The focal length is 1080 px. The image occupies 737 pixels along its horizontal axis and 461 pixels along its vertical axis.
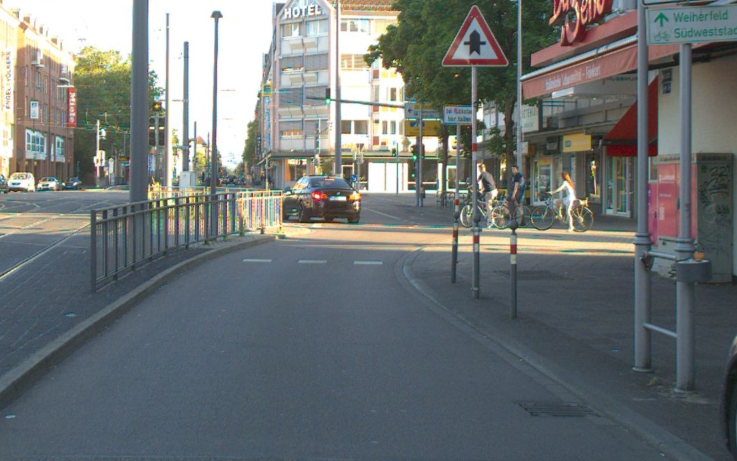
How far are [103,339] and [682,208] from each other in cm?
920

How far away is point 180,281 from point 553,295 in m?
5.21

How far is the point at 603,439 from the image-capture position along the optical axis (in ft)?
21.8

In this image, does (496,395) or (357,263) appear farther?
(357,263)

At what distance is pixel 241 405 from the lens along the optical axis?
291 inches

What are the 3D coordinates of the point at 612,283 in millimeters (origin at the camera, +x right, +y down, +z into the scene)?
(3380, 687, 15366)

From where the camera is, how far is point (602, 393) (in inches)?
307

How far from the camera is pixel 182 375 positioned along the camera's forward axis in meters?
8.32

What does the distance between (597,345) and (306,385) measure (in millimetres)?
3148

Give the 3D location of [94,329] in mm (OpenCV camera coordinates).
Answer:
(-2595, 896, 10099)

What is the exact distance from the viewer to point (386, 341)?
10189mm

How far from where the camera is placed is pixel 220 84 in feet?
73.5

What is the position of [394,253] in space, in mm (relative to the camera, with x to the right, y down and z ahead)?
(500, 429, 21446)

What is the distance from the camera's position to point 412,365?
29.6ft

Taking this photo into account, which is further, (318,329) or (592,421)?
(318,329)

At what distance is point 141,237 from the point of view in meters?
15.9

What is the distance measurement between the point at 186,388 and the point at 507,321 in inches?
184

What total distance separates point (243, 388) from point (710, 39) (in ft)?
13.4

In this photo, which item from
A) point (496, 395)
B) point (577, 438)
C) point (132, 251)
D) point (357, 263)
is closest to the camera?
point (577, 438)

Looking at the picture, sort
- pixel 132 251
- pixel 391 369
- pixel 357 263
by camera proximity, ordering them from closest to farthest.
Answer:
pixel 391 369
pixel 132 251
pixel 357 263

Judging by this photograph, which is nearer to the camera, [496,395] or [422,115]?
[496,395]

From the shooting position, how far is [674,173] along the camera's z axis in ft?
52.9

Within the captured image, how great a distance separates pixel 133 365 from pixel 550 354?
11.7ft
